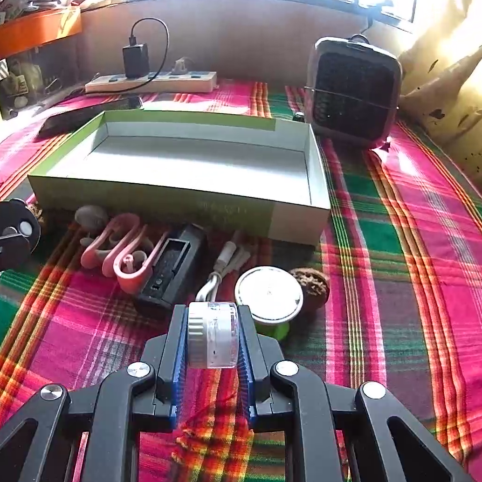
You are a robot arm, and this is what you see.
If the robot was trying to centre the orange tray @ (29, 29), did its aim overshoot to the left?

no

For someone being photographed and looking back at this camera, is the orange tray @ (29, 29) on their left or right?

right

